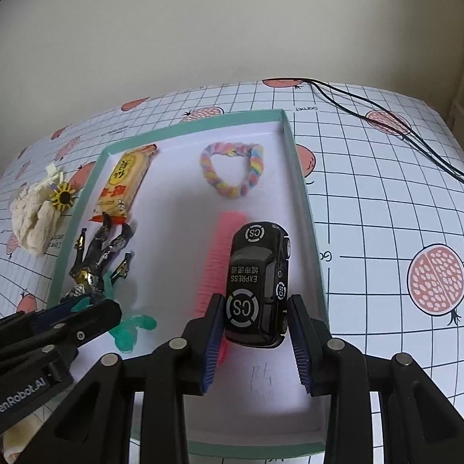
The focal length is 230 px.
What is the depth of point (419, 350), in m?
0.124
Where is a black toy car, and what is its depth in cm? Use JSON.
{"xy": [256, 286], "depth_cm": 11.2}
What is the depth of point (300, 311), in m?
0.102
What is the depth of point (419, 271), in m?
0.152
